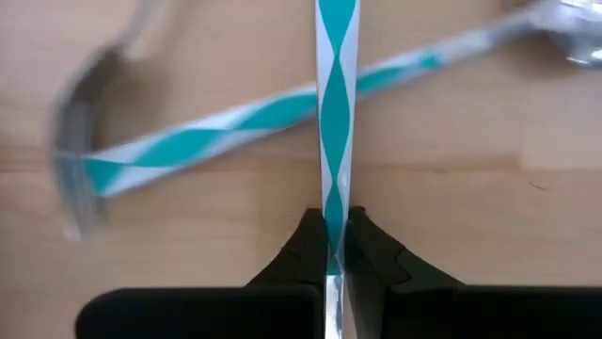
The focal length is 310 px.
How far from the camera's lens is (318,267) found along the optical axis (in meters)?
0.065

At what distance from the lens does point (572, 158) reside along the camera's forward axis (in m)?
0.098

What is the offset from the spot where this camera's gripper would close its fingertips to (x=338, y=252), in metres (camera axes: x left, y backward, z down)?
(0.000, 0.018, 0.005)

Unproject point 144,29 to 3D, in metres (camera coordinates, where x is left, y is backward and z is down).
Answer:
(0.049, -0.092, -0.044)

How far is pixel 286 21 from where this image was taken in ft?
0.302

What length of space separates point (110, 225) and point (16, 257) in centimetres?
3.5

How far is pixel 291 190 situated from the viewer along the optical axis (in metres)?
0.100

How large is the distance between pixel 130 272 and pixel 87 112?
55 millimetres

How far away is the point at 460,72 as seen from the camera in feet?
0.308

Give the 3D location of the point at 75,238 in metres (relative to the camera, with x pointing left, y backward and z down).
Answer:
(0.077, -0.103, 0.023)

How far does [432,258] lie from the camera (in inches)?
4.04

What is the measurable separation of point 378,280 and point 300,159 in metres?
0.048

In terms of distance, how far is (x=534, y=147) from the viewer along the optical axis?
0.097 meters

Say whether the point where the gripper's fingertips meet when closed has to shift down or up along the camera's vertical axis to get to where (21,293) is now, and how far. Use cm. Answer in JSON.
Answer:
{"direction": "down", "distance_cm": 2.3}

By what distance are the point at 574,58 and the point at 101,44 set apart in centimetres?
14.5

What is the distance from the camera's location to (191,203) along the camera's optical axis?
0.101 metres

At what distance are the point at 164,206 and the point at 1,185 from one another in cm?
5.4

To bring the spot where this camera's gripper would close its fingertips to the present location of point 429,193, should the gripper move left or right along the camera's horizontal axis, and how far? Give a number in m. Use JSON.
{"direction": "right", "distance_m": 0.031}

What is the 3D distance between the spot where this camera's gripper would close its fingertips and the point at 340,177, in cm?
2.8

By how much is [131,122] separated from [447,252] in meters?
0.112

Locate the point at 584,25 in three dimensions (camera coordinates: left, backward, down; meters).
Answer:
(-0.082, -0.088, -0.043)

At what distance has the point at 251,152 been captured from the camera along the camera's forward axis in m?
0.098
